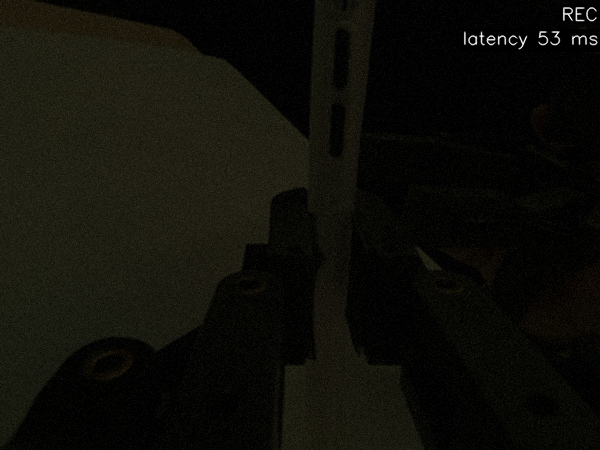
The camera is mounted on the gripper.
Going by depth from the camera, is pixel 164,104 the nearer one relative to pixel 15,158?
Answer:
no
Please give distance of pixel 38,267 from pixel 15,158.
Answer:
roughly 8.9 cm
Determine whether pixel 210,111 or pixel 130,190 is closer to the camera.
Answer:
pixel 130,190
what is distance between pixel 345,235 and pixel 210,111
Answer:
roughly 41.0 cm
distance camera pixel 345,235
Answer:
roughly 9.4 cm
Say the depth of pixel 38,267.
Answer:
roughly 22.6 cm
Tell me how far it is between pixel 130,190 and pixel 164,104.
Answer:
roughly 14.9 cm
